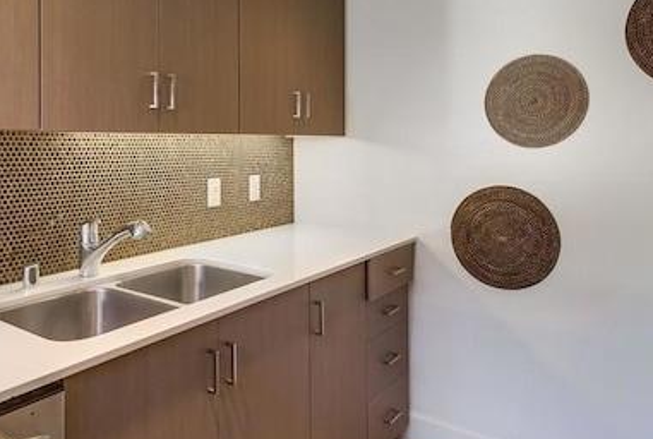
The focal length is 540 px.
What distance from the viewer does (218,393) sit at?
4.96 ft

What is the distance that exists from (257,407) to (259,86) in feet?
3.91

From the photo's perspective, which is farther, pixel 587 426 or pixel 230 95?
pixel 587 426

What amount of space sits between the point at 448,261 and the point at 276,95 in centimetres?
108

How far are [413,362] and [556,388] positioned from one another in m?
0.60

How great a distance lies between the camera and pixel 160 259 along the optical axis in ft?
6.61

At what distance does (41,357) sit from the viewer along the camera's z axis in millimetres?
1093

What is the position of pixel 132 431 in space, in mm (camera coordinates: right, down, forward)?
(-448, 482, 1254)

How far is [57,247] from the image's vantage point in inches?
69.2

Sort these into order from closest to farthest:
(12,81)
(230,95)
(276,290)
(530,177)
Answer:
(12,81)
(276,290)
(230,95)
(530,177)

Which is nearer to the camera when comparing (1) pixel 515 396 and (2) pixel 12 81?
(2) pixel 12 81

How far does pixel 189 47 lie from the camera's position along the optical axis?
5.83ft

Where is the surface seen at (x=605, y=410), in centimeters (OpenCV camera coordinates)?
(106, 72, 233)

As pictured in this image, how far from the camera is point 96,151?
73.6 inches

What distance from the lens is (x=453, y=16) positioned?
8.03 ft

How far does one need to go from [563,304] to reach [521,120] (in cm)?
76

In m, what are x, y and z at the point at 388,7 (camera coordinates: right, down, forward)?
(0.29, -1.03, 2.60)

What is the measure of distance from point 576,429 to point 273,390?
134cm

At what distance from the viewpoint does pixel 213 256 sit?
211cm

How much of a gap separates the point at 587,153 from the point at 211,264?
151 centimetres

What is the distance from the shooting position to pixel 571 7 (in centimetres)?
220

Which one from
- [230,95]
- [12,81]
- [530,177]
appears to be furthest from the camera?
[530,177]

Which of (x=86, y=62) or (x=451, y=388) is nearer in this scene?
(x=86, y=62)
